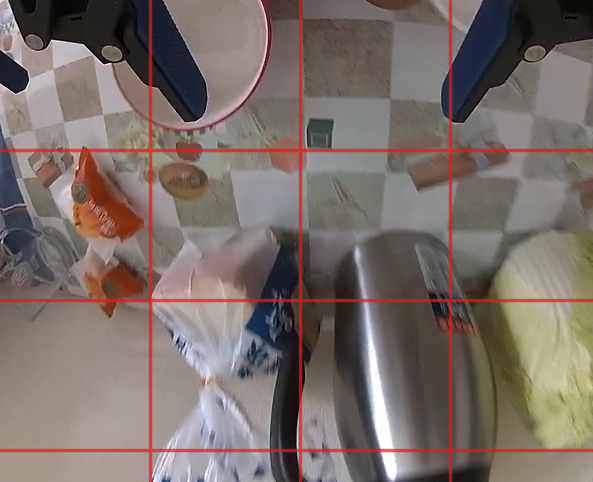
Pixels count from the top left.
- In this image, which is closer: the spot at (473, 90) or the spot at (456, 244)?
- The spot at (473, 90)
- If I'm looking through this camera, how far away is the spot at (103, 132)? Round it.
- 26 centimetres
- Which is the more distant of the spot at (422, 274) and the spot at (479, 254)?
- The spot at (479, 254)
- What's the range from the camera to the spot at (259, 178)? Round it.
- 27 centimetres
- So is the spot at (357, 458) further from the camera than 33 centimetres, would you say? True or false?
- False
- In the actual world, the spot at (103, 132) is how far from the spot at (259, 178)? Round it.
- 17 centimetres
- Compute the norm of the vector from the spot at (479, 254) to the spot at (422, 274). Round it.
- 11 centimetres
